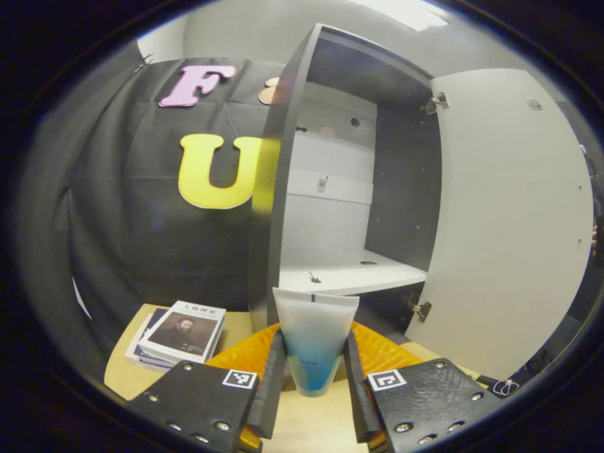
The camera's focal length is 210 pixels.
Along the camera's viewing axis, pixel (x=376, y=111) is 648mm out.
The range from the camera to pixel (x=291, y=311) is 113mm.
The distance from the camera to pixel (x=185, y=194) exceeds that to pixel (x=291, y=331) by 528mm.
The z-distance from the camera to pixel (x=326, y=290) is 310mm.
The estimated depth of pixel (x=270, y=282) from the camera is 265mm.
